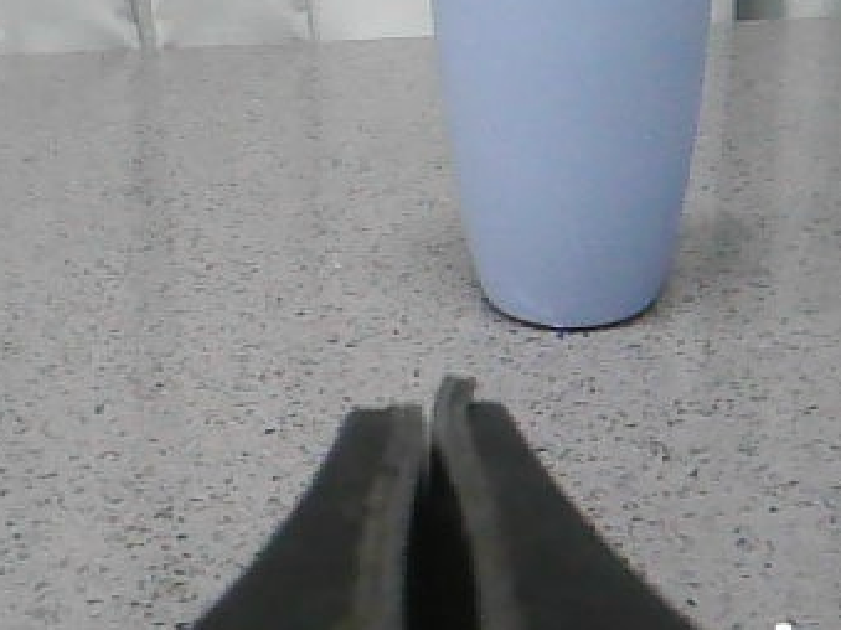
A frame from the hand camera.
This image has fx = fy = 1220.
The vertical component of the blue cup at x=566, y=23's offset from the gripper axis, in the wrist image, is 9mm up.
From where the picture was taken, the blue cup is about 302mm away.
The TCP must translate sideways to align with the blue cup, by 38mm right.
